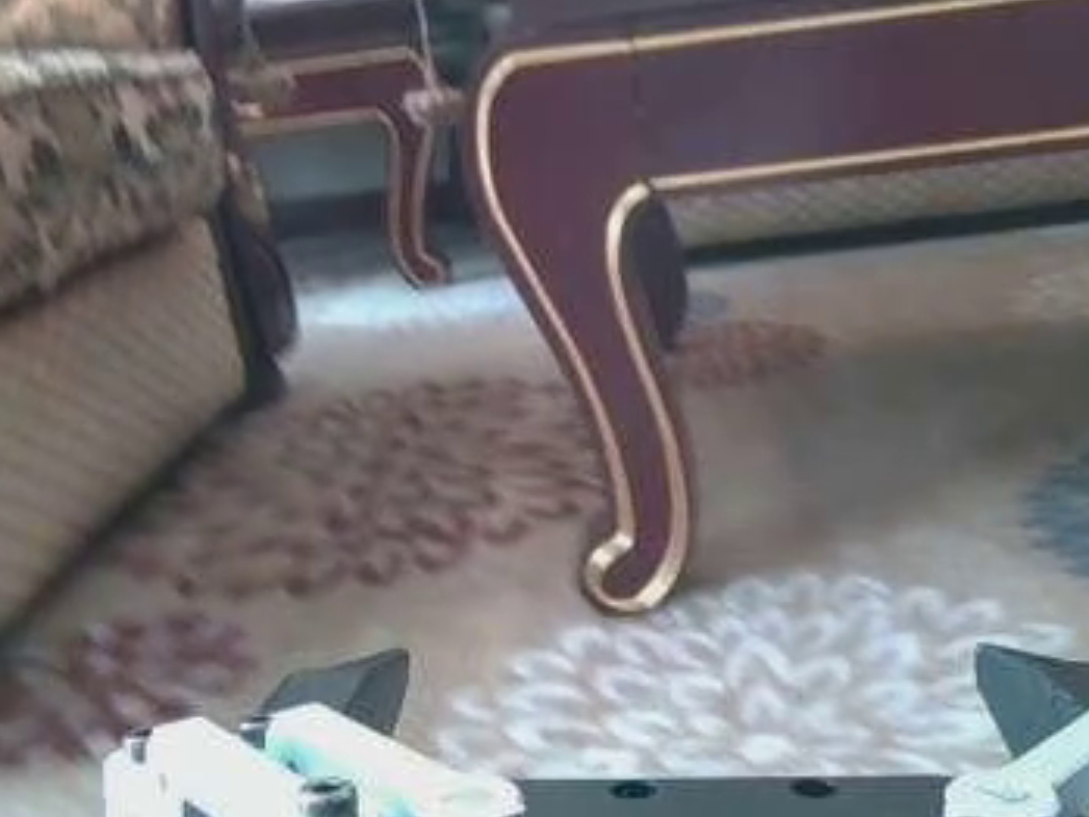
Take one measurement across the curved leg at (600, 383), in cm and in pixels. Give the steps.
Actual size: about 39.6 cm
Endpoints: (539, 68), (645, 610)
Apparent size = sqrt((645 - 539)^2 + (610 - 68)^2) = 552 px
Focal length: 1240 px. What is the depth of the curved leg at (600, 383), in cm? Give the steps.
Depth = focal length * actual size / apparent size = 1240 * 39.6 / 552 = 89.0 cm
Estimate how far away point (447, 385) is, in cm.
156.8
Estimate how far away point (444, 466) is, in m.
1.275
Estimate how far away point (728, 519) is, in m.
1.062
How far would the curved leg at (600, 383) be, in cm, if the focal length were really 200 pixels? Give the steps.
Depth = focal length * actual size / apparent size = 200 * 39.6 / 552 = 14.3 cm
